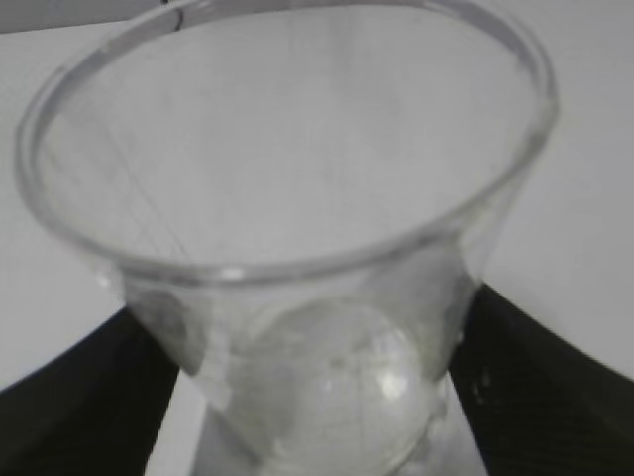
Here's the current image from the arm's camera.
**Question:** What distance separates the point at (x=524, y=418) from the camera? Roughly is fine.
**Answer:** Depth: 9 cm.

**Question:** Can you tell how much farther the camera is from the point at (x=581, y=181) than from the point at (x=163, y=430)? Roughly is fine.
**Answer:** My estimate is 4 cm.

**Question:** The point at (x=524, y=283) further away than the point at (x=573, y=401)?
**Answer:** yes

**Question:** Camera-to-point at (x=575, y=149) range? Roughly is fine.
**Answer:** I'd say 18 cm.

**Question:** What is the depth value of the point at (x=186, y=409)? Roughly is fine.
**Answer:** Roughly 13 cm from the viewpoint.

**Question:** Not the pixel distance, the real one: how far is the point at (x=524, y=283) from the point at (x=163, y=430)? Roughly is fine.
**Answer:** My estimate is 11 cm.

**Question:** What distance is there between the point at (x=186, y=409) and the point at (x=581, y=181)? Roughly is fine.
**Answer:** The distance is about 15 cm.

